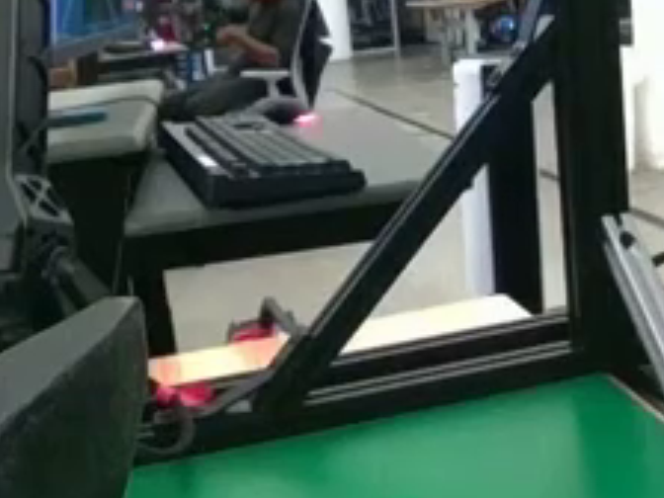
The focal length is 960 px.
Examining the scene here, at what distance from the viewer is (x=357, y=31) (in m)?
4.95

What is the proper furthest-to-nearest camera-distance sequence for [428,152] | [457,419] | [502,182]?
[428,152] → [502,182] → [457,419]

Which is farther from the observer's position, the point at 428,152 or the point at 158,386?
the point at 428,152

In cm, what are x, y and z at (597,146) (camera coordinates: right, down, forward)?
(16.5, -6.4, 59.2)

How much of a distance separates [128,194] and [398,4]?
4.12 m

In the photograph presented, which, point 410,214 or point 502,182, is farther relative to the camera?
point 502,182

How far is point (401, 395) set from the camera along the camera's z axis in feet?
2.00

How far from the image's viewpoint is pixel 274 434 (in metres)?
0.60

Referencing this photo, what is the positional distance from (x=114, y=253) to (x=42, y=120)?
36.2 centimetres

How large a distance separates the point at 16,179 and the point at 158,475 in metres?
0.19

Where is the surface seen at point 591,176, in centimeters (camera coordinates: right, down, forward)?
(16.3, -4.6, 59.7)

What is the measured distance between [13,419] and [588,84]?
54.9 centimetres

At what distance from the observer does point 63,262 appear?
22.38 inches

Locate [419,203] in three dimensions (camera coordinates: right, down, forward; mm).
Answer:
(54, -29, 588)

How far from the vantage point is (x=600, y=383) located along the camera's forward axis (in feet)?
2.02

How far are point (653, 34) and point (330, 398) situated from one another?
362.4 cm

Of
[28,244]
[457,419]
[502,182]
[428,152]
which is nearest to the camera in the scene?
[28,244]

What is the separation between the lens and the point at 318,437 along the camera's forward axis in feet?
1.93

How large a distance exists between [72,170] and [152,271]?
123 millimetres

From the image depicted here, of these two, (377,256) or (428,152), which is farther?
(428,152)

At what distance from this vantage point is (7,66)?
555 millimetres

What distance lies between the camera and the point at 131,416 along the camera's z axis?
104mm

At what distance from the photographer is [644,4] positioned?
3.79 metres
